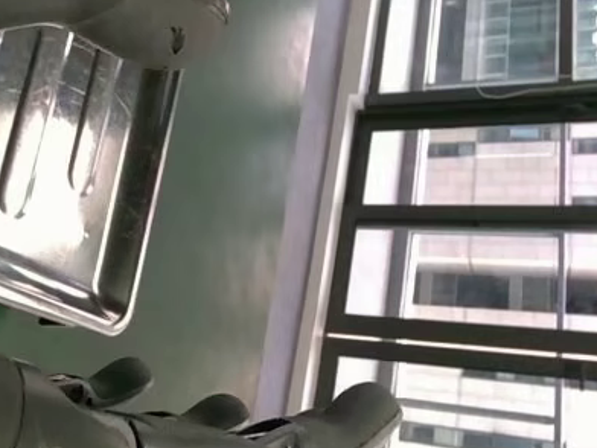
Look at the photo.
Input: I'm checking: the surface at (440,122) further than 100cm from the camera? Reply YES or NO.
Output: YES.
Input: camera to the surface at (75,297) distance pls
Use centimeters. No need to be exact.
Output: Around 33cm.
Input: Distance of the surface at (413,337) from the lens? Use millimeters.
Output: Around 3055mm.
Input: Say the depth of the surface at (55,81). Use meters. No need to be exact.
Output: Around 0.32m.
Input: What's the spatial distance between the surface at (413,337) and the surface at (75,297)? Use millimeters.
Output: Around 2839mm.
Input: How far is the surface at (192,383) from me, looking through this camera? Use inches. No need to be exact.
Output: Around 23in.
